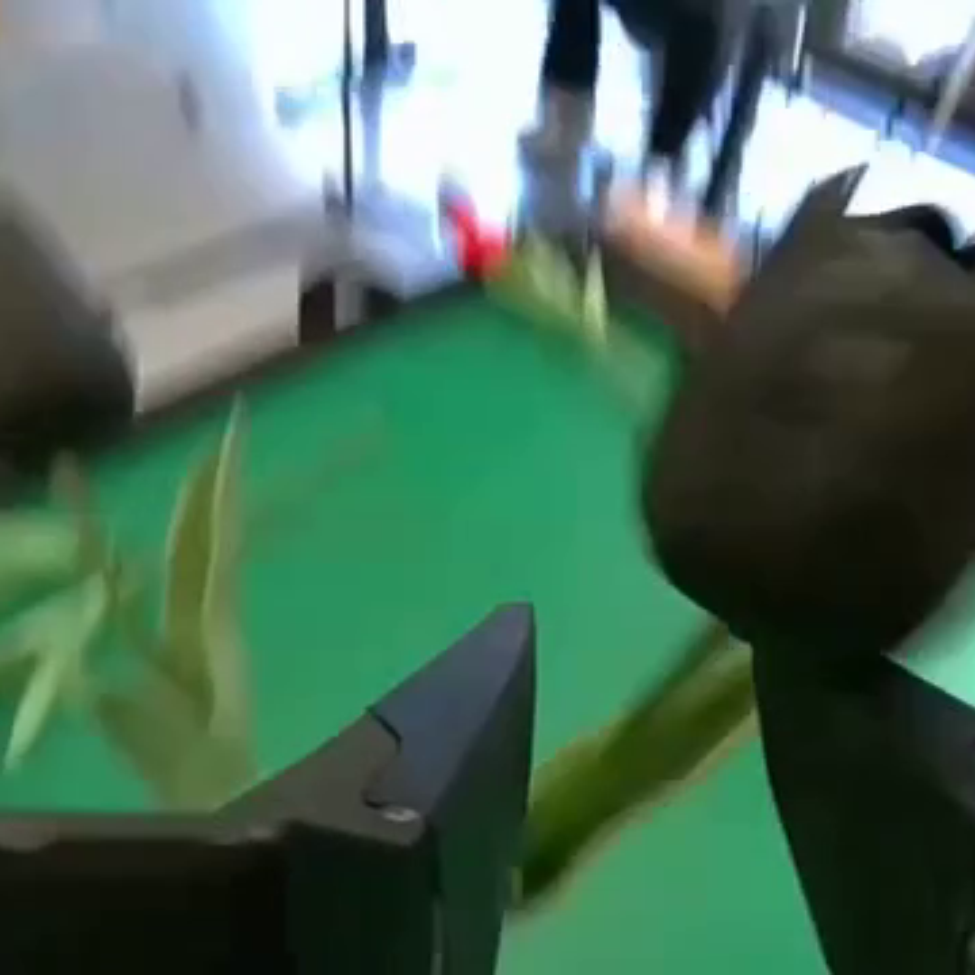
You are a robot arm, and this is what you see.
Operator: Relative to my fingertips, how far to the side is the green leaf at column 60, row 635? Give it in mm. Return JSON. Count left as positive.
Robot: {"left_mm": 241}
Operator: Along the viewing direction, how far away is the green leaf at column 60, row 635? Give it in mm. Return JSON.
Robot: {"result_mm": 416}
